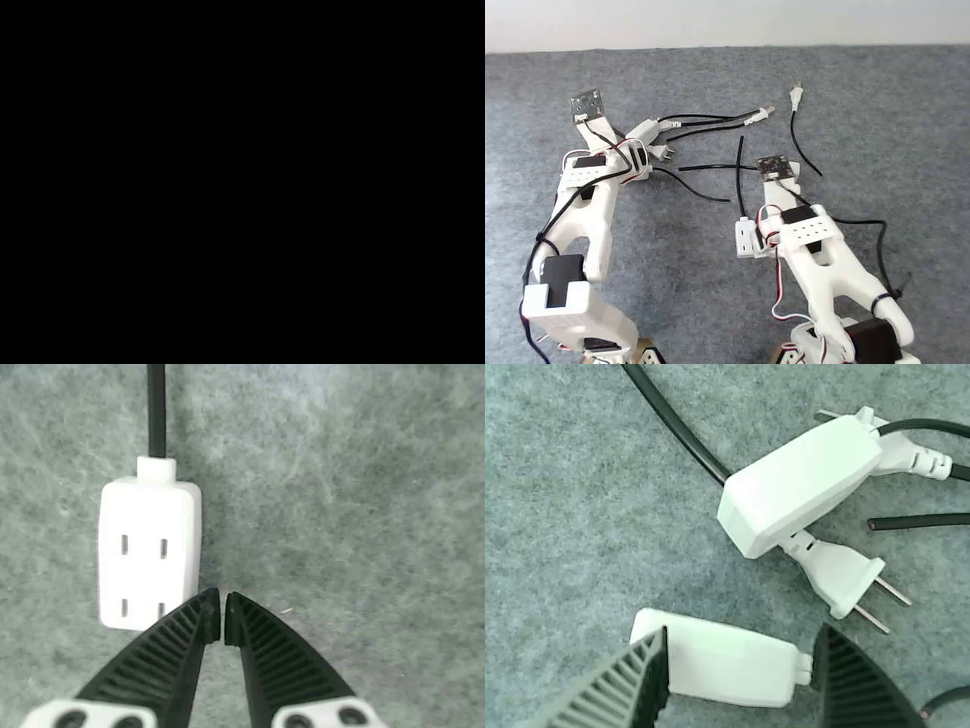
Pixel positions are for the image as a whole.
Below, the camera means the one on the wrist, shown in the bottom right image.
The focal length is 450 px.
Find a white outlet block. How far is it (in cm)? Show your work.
Position in the image: (722, 670)
Endpoints: (711, 700), (727, 624)
Span in the image = √((727 − 711)² + (700 − 624)²) = 78 px
Actual span ≈ 2.2 cm
Depth = focal length × actual span / span in the image = 450 × 2.2 / 78 = 12.7 cm
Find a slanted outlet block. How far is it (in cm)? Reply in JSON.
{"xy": [797, 487], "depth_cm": 13.5}
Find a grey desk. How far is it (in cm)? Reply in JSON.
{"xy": [518, 472], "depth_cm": 15.6}
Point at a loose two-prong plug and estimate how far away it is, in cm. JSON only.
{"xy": [847, 584], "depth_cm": 15.4}
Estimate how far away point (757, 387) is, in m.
0.174
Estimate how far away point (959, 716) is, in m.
0.168
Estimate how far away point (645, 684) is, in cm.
10.1
